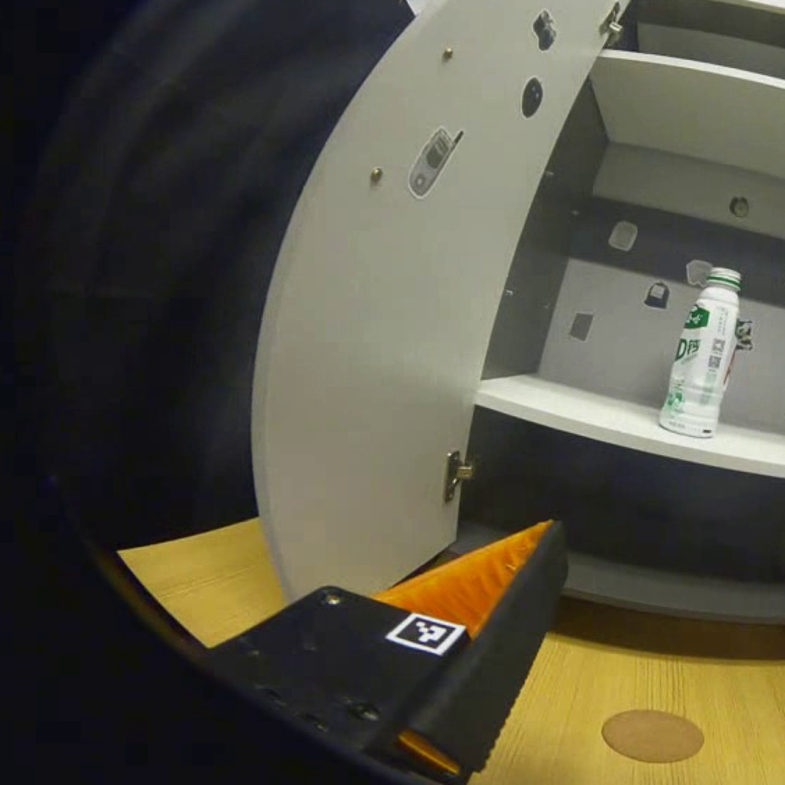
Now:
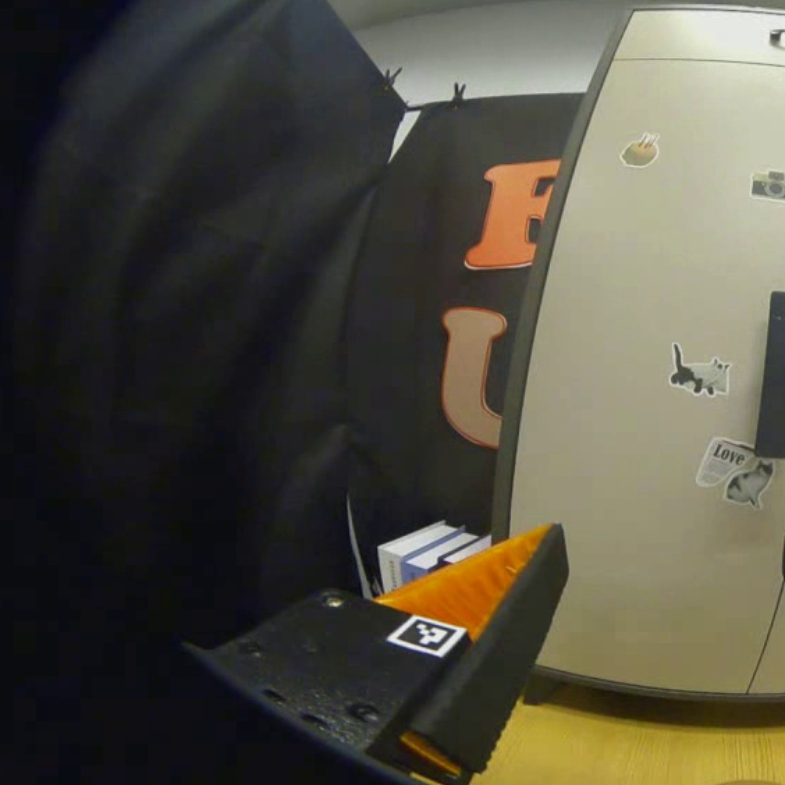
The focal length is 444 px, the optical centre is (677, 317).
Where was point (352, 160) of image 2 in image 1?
[354, 61]
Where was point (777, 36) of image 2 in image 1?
out of view
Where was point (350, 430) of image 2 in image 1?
hidden
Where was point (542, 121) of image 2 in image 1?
hidden
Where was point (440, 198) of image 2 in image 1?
hidden
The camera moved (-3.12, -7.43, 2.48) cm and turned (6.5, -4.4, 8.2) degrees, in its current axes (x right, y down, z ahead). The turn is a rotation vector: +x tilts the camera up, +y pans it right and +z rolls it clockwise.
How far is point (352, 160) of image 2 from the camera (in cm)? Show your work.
Same point in image 1: (354, 61)
Lens distortion: too large to triangulate
Depth by eye ~ 76.1 cm
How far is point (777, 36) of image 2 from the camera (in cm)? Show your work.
Same point in image 1: out of view, so can't triangulate
Depth by eye ~ 47.3 cm
